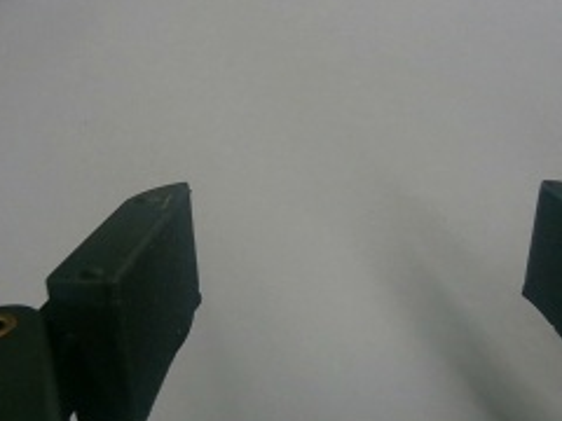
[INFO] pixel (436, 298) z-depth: 151 mm
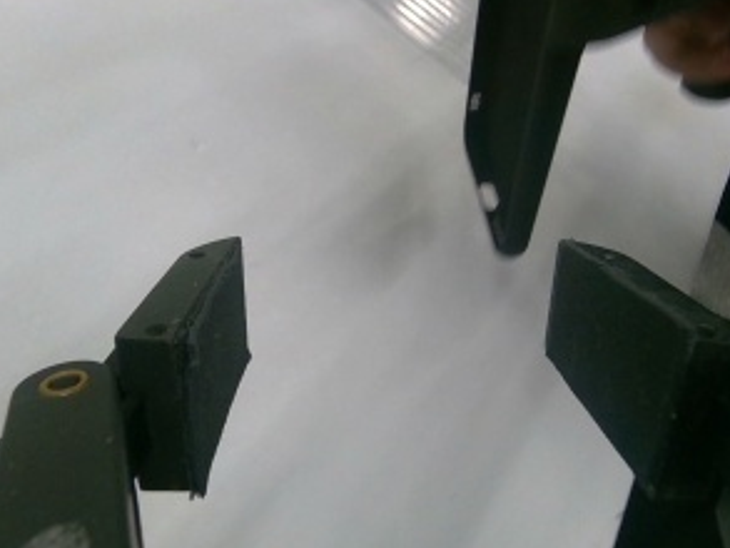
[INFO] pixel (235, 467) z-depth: 186 mm
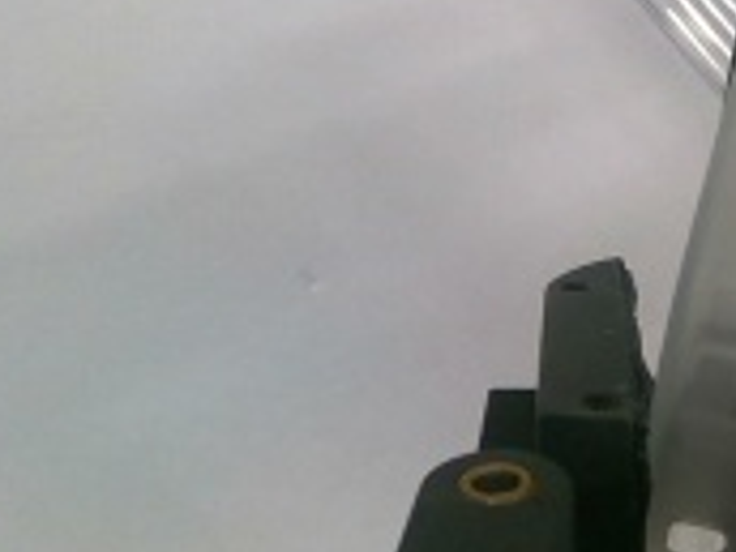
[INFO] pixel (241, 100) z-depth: 271 mm
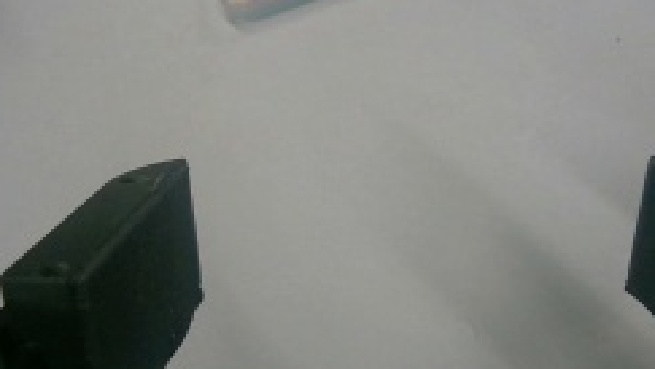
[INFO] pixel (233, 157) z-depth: 188 mm
